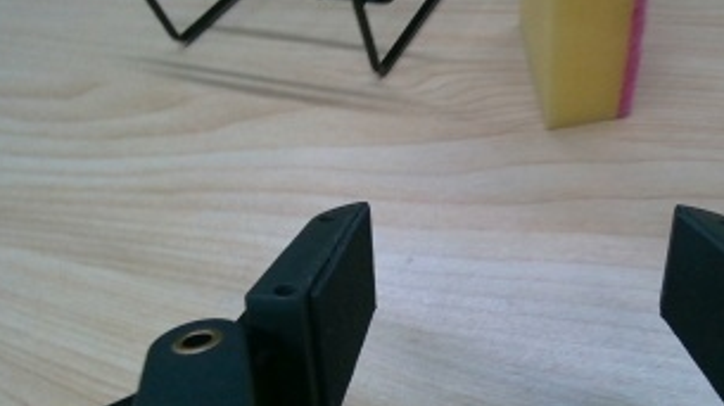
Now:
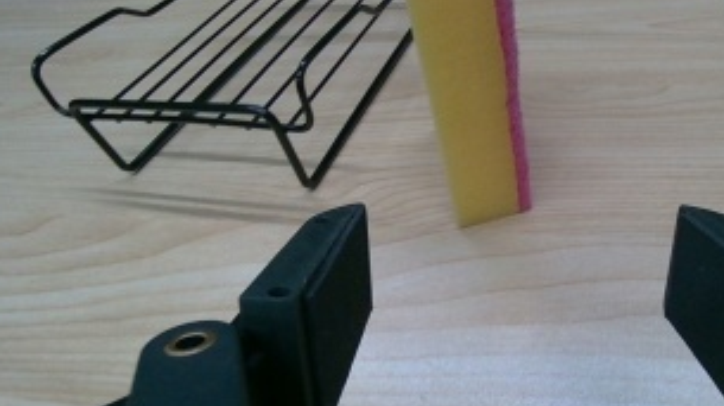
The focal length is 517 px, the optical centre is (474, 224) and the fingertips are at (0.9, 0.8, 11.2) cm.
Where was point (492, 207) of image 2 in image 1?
[586, 113]
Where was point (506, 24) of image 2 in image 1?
out of view
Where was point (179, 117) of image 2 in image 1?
out of view
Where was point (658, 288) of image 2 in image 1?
out of view
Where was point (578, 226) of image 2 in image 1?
[682, 139]
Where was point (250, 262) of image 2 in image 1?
[313, 145]
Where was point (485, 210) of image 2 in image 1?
[581, 111]
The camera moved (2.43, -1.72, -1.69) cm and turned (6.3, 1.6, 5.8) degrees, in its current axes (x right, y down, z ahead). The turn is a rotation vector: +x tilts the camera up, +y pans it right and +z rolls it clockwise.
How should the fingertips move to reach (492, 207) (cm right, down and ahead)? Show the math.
In image 1: (586, 113)
Lens distortion: small
Corrected for the turn = (586, 113) rotated by (-6.3, -1.6, -5.8) degrees = (560, 162)
Disparity in x = 560 − 492 = 68 px
Pixels from centre = 560 − 474 = 86 px
Depth = (focal length × move right − pixels from centre × move ahead) / disparity = (517 × 2.43 − 86 × (-1.69)) / 68 = (1256.31 − (-145.34)) / 68 = 1401.65 / 68 = 20.6 cm
Right of the camera = (x − centre x) × depth / focal length = (492 − 474) × 20.6 / 517 = 0.7 cm
Down from the camera = (y − centre y) × depth / focal length = (207 − 224) × 20.6 / 517 = -0.7 cm
From the fingertips = (right, down, depth) − fingertips = (0.7, -0.7, 20.6) − (0.9, 0.8, 11.2) = (-0.2, -1.5, 9.4) cm
Between the fingers? no
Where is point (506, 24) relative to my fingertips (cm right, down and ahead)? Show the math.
In image 1: out of view, so can't triangulate
Depth ≈ 14.6 cm
Right of the camera = (x − centre x) × depth / focal length = (506 − 474) × 14.6 / 517 = 0.9 cm
Down from the camera = (y − centre y) × depth / focal length = (24 − 224) × 14.6 / 517 = -5.6 cm
From the fingertips = (right, down, depth) − fingertips = (0.9, -5.6, 14.6) − (0.9, 0.8, 11.2) = (0.0, -6.4, 3.4) cm
Between the fingers? no
